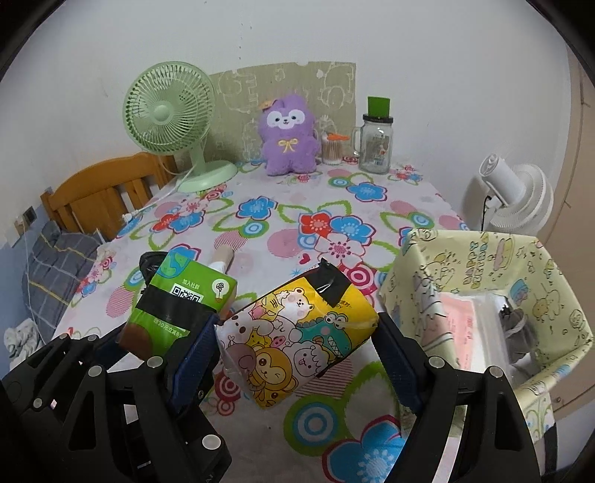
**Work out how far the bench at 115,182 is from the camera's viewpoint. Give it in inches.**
It's about 24.6 in away.

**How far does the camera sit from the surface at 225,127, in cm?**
It's roughly 57.3 cm from the lens.

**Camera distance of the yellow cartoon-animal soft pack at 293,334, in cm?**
Roughly 10.3 cm from the viewpoint.

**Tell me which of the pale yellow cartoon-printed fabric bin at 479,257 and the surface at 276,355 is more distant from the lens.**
The pale yellow cartoon-printed fabric bin at 479,257 is the farther one.

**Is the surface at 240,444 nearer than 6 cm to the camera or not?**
no

